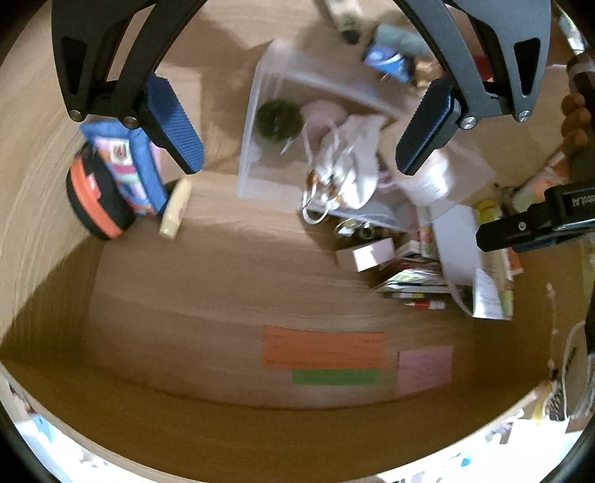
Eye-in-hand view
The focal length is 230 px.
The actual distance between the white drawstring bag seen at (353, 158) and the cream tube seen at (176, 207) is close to 27.9 cm.
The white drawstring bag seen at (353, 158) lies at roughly 18.2 cm from the camera.
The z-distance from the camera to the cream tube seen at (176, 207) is 32.2 cm.
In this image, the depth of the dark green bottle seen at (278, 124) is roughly 17.5 cm.
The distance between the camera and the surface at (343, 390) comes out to 30.6 cm.
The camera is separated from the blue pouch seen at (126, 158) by 21.2 cm.
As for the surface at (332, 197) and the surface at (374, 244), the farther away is the surface at (374, 244).
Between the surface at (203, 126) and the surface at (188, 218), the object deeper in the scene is the surface at (188, 218).
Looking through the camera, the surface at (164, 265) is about 33.0 cm away.
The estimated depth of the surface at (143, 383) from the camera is 23.7 cm.
